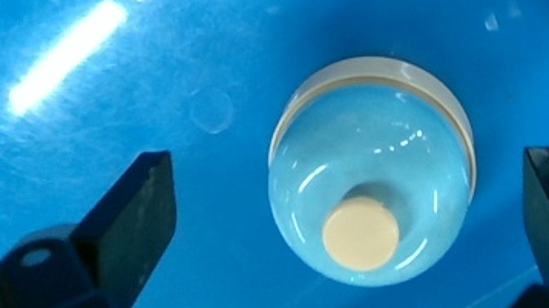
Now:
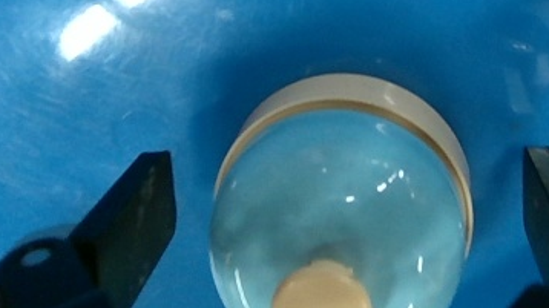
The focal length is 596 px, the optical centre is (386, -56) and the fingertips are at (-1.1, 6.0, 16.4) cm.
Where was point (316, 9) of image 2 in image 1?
[347, 2]
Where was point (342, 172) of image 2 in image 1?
[372, 131]
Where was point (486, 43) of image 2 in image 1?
[480, 25]
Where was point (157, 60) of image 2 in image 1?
[219, 48]
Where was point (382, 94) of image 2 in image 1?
[400, 71]
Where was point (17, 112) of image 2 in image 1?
[105, 92]
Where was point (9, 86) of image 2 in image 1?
[99, 71]
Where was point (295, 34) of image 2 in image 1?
[330, 24]
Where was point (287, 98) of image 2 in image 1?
[326, 76]
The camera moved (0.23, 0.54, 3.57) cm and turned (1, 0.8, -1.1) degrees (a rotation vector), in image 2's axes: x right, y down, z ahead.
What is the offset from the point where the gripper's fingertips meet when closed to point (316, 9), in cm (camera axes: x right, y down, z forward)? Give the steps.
In image 1: (347, 2)
Lens distortion: small
Without the rotation = (347, 2) rotated by (-1, -0.8, 1.1) degrees = (337, 12)
Disparity in x = 337 − 316 = 21 px
Pixels from centre = 337 − 386 = -49 px
Depth = (focal length × move right − pixels from centre × move ahead) ÷ disparity = (596 × 0.23 − (-49) × 3.57) ÷ 21 = (137.08 − (-174.93)) ÷ 21 = 312.01 ÷ 21 = 14.9 cm
Right of the camera = (x − centre x) × depth ÷ focal length = (316 − 386) × 14.9 ÷ 596 = -1.8 cm
Down from the camera = (y − centre y) × depth ÷ focal length = (9 − (-56)) × 14.9 ÷ 596 = 1.6 cm
From the fingertips = (right, down, depth) − fingertips = (-1.8, 1.6, 14.9) − (-1.1, 6.0, 16.4) = (-0.7, -4.4, -1.5) cm
Is that point where the fingertips would close? no
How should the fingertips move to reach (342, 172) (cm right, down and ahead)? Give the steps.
In image 1: (372, 131)
Lens distortion: small
Without the rotation = (372, 131) rotated by (-1, -0.8, 1.1) degrees = (360, 142)
Disparity in y = 142 − 172 = -30 px
Pixels from centre = 142 − (-56) = 198 px
Depth = (focal length × move down − pixels from centre × move ahead) ÷ disparity = (596 × 0.54 − 198 × 3.57) ÷ (-30) = (321.84 − 706.86) ÷ (-30) = -385.02 ÷ (-30) = 12.8 cm
Right of the camera = (x − centre x) × depth ÷ focal length = (342 − 386) × 12.8 ÷ 596 = -0.9 cm
Down from the camera = (y − centre y) × depth ÷ focal length = (172 − (-56)) × 12.8 ÷ 596 = 4.9 cm
From the fingertips = (right, down, depth) − fingertips = (-0.9, 4.9, 12.8) − (-1.1, 6.0, 16.4) = (0.2, -1.1, -3.6) cm
Is that point where the fingertips would close? maybe
